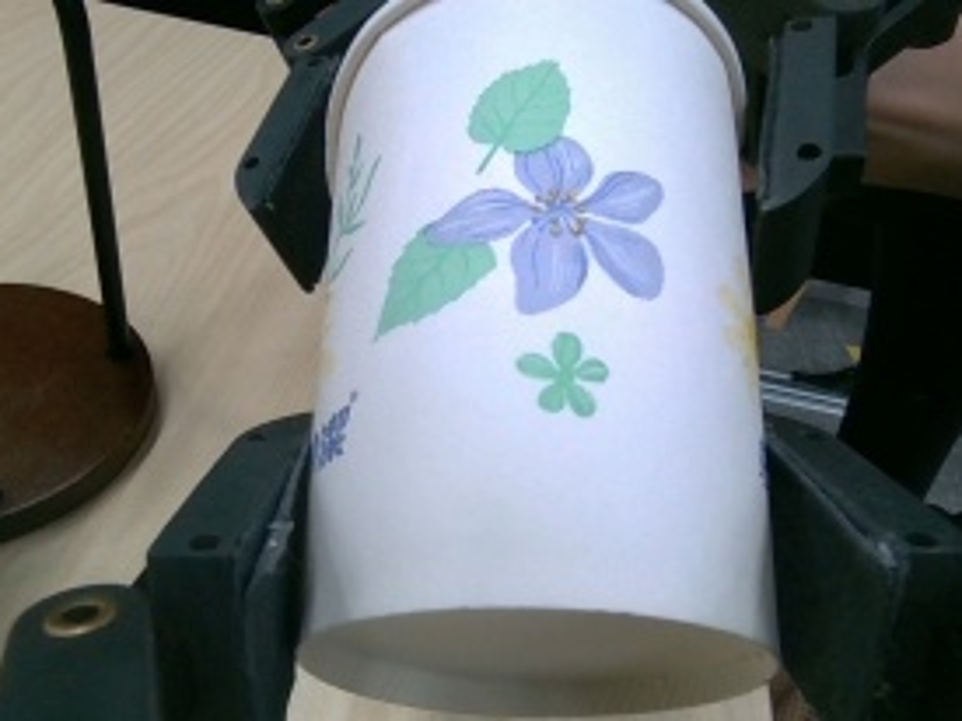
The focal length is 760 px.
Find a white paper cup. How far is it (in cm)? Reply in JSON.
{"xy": [540, 537], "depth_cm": 6.4}
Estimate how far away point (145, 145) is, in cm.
36.5
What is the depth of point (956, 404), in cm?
41.5
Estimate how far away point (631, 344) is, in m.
0.070
